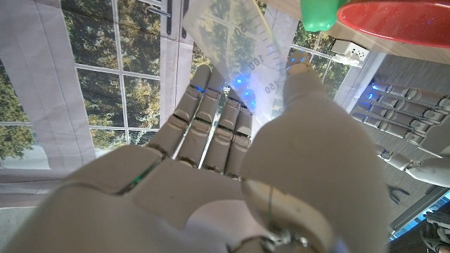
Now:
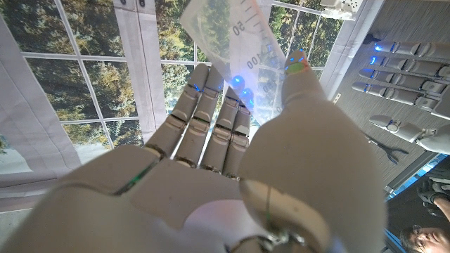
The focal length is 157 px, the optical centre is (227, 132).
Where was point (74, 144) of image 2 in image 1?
[96, 148]
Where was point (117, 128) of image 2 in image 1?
[137, 138]
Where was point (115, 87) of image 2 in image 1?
[145, 101]
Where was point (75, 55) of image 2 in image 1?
[118, 70]
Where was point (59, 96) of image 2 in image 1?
[94, 103]
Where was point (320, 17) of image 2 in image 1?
[331, 61]
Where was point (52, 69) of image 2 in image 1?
[95, 80]
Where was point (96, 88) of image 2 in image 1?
[128, 99]
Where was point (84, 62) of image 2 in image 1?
[124, 76]
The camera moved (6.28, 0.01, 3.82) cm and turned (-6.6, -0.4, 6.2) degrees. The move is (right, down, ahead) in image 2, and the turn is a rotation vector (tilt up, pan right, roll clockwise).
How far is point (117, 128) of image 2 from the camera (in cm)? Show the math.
Same point in image 1: (137, 138)
Lens distortion: small
Corrected for the turn = (137, 138) rotated by (6.6, 0.4, -6.2) degrees = (139, 130)
Shift in x = 139 - 117 = 22 px
Pixels from centre = 139 - 227 = -88 px
Depth = (focal length × move right - pixels from centre × move ahead) / shift = (157 × 6.28 - (-88) × 3.82) / 22 = (985.96 - (-336.16)) / 22 = 1322.12 / 22 = 60.1 cm
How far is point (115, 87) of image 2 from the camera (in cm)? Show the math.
Same point in image 1: (145, 101)
Lens distortion: small
Corrected for the turn = (145, 101) rotated by (6.6, 0.4, -6.2) degrees = (140, 91)
Shift in x = 140 - 115 = 25 px
Pixels from centre = 140 - 227 = -87 px
Depth = (focal length × move right - pixels from centre × move ahead) / shift = (157 × 6.28 - (-87) × 3.82) / 25 = (985.96 - (-332.34)) / 25 = 1318.3 / 25 = 52.7 cm
